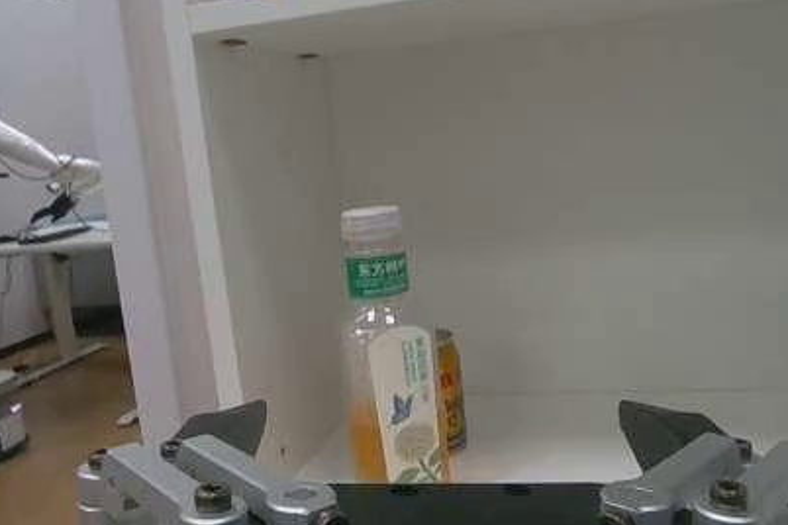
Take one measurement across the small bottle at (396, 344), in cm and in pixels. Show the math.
Real size ≈ 5.8 cm
Endpoints: (343, 351), (431, 340)
Size in pixels = √((431 − 343)² + (351 − 340)²) = 89 px
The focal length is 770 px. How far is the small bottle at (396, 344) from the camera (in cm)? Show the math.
Depth = focal length × real size ÷ size in pixels = 770 × 5.8 ÷ 89 = 50.2 cm
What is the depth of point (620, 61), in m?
0.652
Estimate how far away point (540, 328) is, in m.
0.705
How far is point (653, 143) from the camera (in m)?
0.656
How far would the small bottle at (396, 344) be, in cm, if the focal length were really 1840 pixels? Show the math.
Depth = focal length × real size ÷ size in pixels = 1840 × 5.8 ÷ 89 = 119.9 cm
